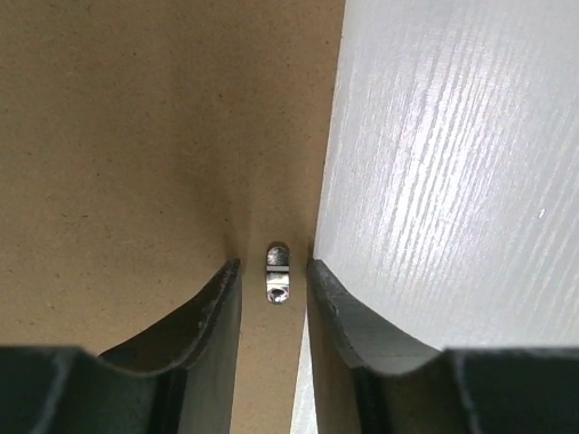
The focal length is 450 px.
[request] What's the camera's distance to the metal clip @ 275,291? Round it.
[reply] Approx. 6 in
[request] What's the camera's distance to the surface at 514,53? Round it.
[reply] Approx. 5 in
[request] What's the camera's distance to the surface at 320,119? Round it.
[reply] Approx. 5 in
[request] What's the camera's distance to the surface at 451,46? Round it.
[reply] Approx. 5 in
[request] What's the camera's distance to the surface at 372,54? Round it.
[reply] Approx. 5 in
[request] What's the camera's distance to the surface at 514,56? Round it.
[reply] Approx. 5 in
